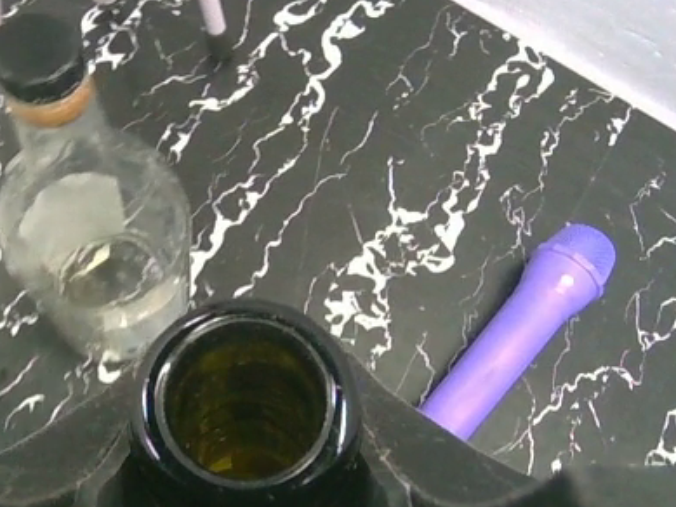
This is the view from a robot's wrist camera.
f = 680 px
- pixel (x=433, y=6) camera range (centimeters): 56.2
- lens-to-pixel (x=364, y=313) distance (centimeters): 45.4
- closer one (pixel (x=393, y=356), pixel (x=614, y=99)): pixel (x=393, y=356)
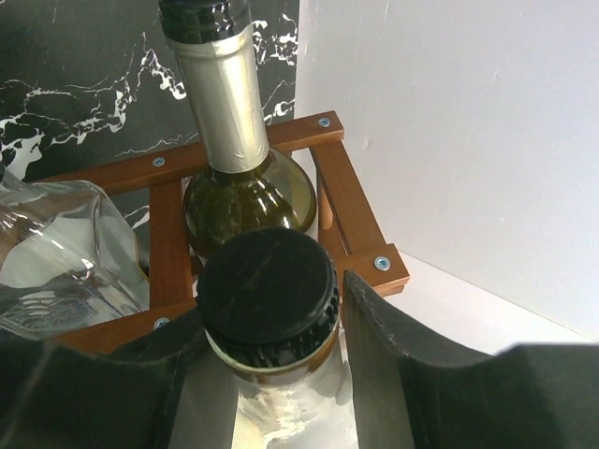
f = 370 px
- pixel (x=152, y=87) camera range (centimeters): 29.9
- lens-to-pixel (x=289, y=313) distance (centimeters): 8.1
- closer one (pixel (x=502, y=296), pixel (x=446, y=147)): pixel (x=446, y=147)
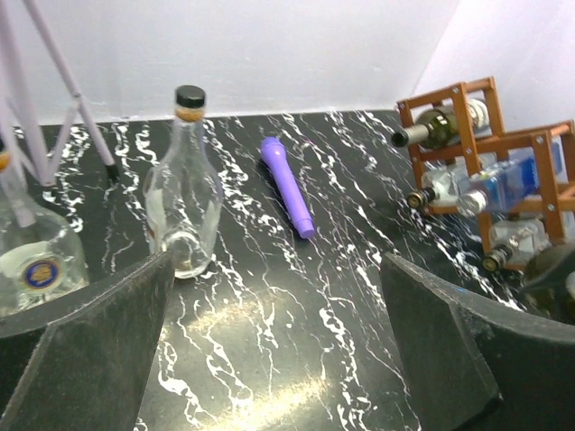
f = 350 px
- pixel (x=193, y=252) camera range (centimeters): 44.4
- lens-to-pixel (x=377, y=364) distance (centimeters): 46.1
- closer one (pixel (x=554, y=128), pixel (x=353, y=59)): pixel (x=554, y=128)
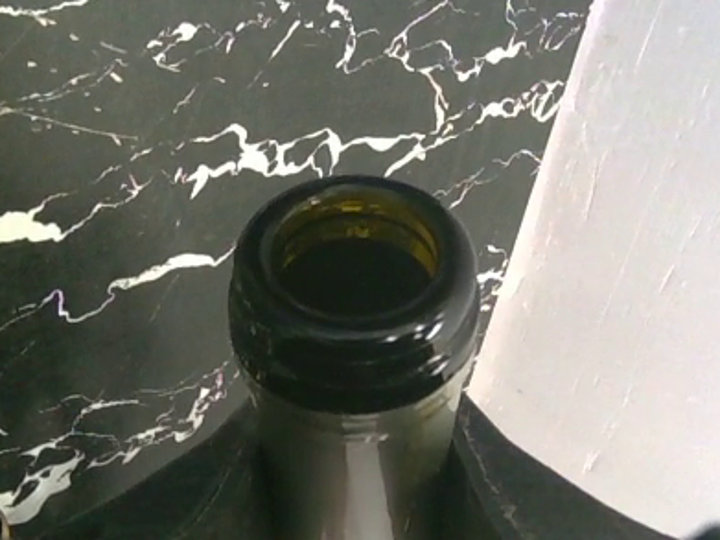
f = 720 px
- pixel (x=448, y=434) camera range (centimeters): 10.4
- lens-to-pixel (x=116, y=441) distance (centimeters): 31.9
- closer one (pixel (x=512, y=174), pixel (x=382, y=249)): pixel (x=382, y=249)
